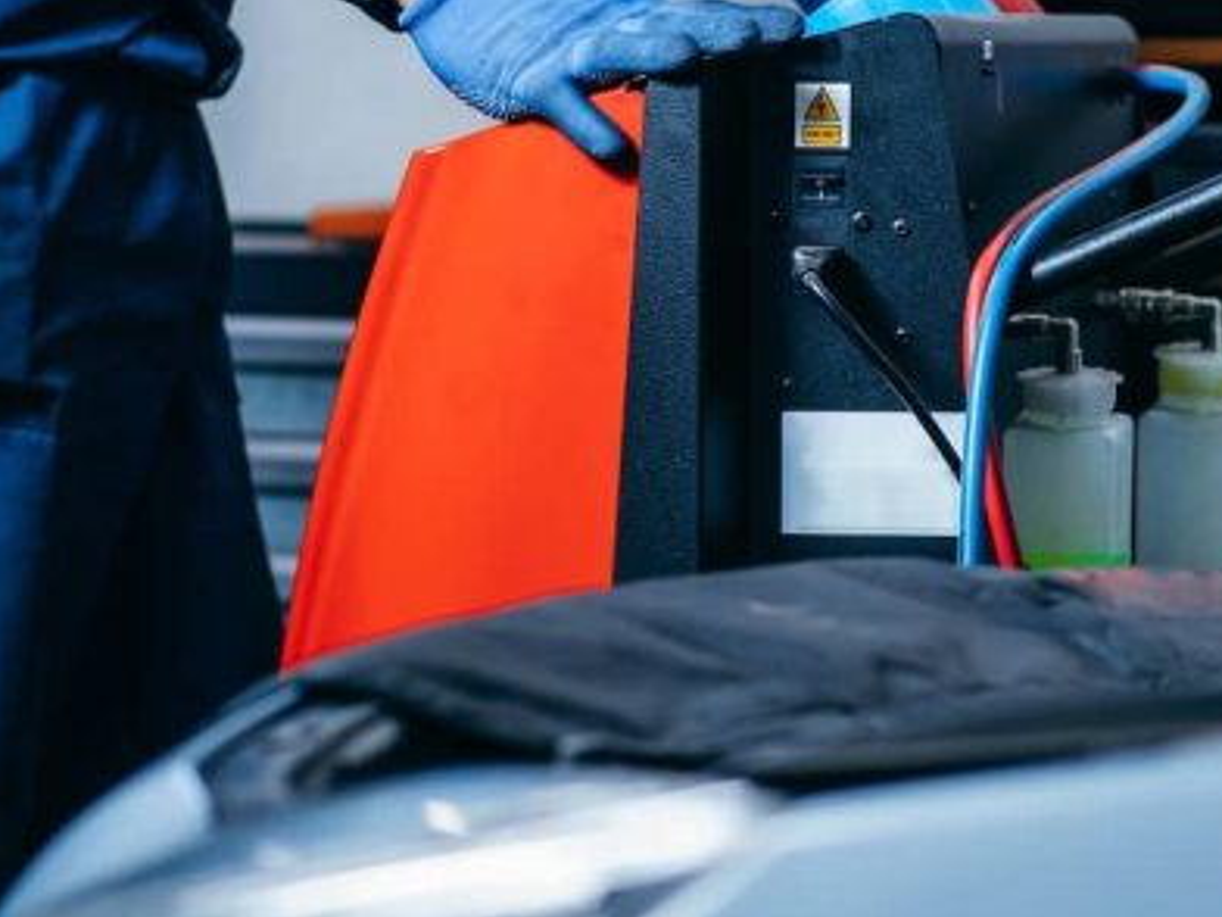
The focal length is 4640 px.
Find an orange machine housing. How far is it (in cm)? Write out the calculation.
Pixel: (475, 394)
Edge pixels: (381, 637), (609, 95)
Size in pixels = sqrt((609 - 381)^2 + (637 - 95)^2) = 588 px
Real size ≈ 37.6 cm
Distance = focal length * real size / size in pixels = 4640 * 37.6 / 588 = 296.7 cm
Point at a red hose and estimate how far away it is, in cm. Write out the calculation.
Pixel: (967, 335)
Edge pixels: (992, 562), (1017, 210)
Size in pixels = sqrt((1017 - 992)^2 + (562 - 210)^2) = 353 px
Real size ≈ 22.0 cm
Distance = focal length * real size / size in pixels = 4640 * 22.0 / 353 = 289.2 cm
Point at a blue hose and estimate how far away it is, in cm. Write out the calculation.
Pixel: (1024, 254)
Edge pixels: (961, 562), (1164, 70)
Size in pixels = sqrt((1164 - 961)^2 + (562 - 70)^2) = 532 px
Real size ≈ 33.8 cm
Distance = focal length * real size / size in pixels = 4640 * 33.8 / 532 = 294.8 cm
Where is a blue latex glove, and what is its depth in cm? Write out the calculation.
Pixel: (565, 32)
Edge pixels: (406, 23), (799, 32)
Size in pixels = sqrt((799 - 406)^2 + (32 - 23)^2) = 393 px
Real size ≈ 25.4 cm
Distance = focal length * real size / size in pixels = 4640 * 25.4 / 393 = 299.9 cm
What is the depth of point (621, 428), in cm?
291.2
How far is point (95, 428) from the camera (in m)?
3.382
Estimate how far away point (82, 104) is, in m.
3.354
